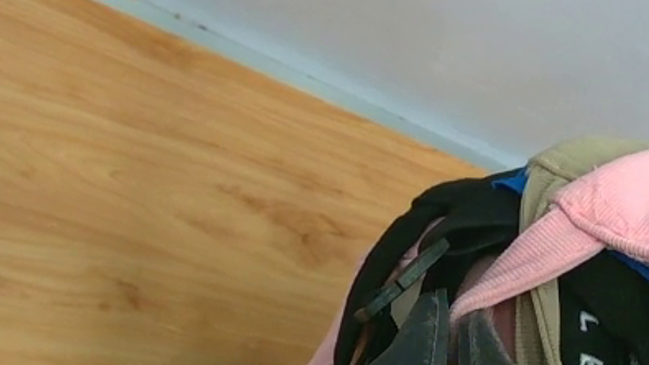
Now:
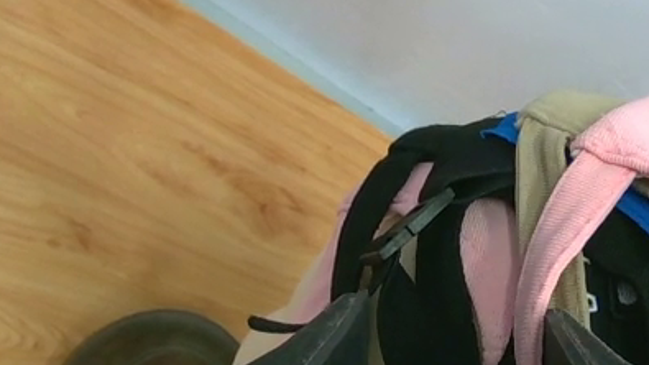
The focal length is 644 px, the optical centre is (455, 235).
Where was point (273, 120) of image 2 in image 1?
[304, 148]
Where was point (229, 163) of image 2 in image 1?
[265, 199]
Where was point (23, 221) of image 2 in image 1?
[73, 289]
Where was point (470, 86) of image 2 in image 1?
[499, 81]
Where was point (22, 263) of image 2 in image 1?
[77, 331]
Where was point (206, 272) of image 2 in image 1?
[256, 311]
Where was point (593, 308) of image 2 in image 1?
moved
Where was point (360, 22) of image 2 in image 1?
[377, 34]
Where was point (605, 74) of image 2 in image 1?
[639, 48]
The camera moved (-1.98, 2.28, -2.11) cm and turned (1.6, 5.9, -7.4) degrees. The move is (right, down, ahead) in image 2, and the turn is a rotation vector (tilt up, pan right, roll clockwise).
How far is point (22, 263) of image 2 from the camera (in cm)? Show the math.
In image 1: (77, 331)
Lens distortion: too large to triangulate
Estimated depth ≈ 44.6 cm
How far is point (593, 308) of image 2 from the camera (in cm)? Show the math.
In image 1: it moved, so can't triangulate
Estimated depth ≈ 15.9 cm
